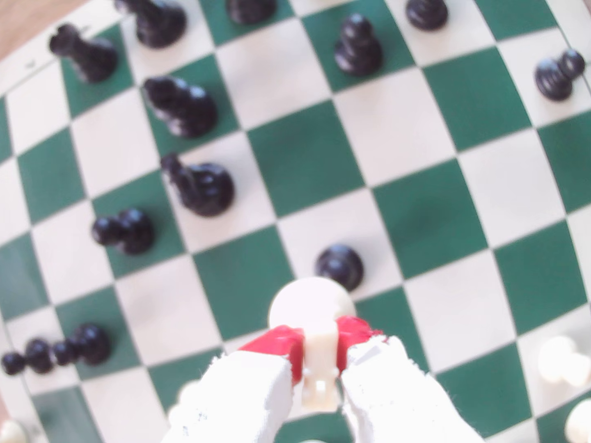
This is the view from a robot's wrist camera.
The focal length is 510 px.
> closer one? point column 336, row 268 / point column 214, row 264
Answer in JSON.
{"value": "point column 336, row 268"}
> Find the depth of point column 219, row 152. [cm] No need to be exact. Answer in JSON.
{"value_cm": 20}
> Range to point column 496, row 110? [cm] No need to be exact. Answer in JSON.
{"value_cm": 18}
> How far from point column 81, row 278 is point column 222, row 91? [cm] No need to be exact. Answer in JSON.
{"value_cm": 10}
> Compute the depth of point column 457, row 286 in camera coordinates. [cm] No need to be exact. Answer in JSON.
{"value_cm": 18}
